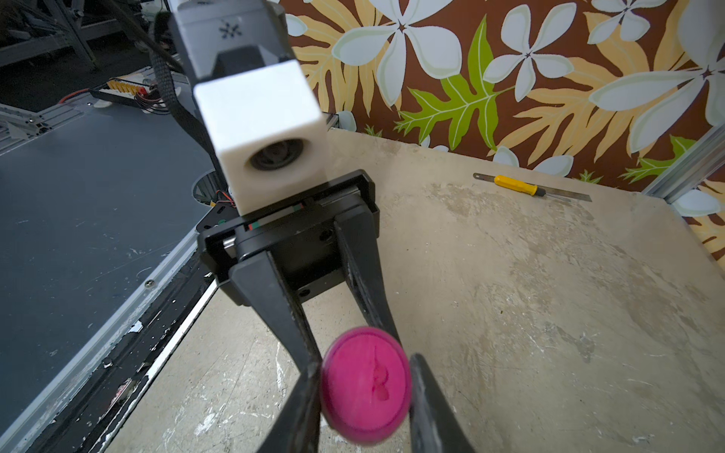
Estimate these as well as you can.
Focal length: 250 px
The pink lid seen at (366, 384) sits 0.009 m from the gripper's fingertips.
